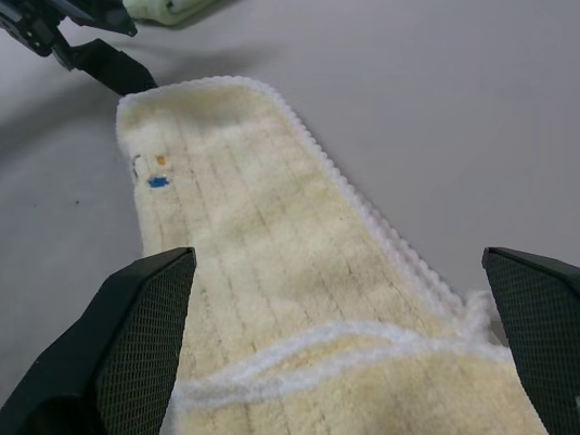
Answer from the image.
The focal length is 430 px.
(1) I'm trying to tell which is farther from the camera, pixel <261, 315> or pixel <140, 221>.
Solution: Pixel <140, 221>.
(2) How far into the scene is pixel <195, 155>, counting from the camera?
Solution: 266 mm.
(3) Which of pixel <168, 14> and pixel <180, 175> is at the front, depth-wise?
Solution: Pixel <180, 175>.
(4) What depth would a depth sensor at the camera report for pixel <294, 156>?
Solution: 246 mm.
(5) How much distance separates the camera from pixel <319, 142>?
Solution: 260 mm.
